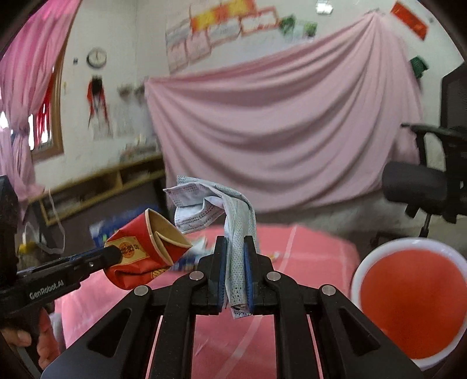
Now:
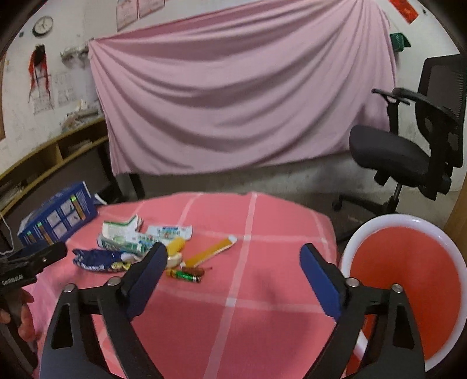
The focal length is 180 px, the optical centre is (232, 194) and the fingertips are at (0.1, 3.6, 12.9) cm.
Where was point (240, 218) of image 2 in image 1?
[283, 242]
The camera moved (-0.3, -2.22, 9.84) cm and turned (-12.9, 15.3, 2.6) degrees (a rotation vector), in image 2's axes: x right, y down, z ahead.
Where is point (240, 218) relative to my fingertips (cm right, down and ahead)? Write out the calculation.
Match in image 1: (283, 242)
Lens distortion: too large to triangulate
Estimated depth ≈ 25.6 cm
Right of the camera = (x - centre x) * depth / focal length = (240 - 232) * 25.6 / 180 = 1.1 cm
Down from the camera = (y - centre y) * depth / focal length = (218 - 194) * 25.6 / 180 = 3.4 cm
Offset = (right, down, depth) - fingertips = (1.1, 3.4, 25.6) - (0.1, 3.6, 12.9) = (1.0, -0.2, 12.7) cm
Would closing now pinch that exact spot? no
